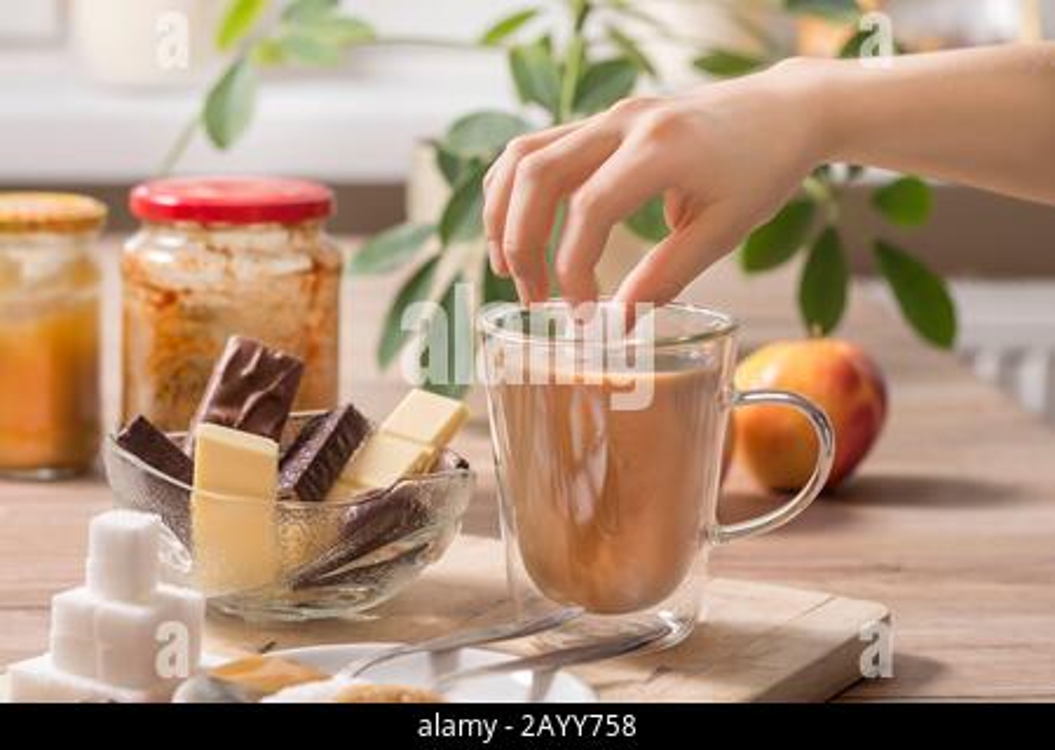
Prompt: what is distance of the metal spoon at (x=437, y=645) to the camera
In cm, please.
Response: 110.2 centimeters

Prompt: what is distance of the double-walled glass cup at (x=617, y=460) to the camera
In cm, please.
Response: 112.0 centimeters

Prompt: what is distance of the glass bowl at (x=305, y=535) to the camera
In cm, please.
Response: 115.4 centimeters

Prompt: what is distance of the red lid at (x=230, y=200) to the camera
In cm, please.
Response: 135.1 centimeters

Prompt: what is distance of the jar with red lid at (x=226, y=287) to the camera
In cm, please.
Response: 134.7 centimeters

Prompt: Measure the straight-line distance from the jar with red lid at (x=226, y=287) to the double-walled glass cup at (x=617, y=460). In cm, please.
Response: 28.0 centimeters

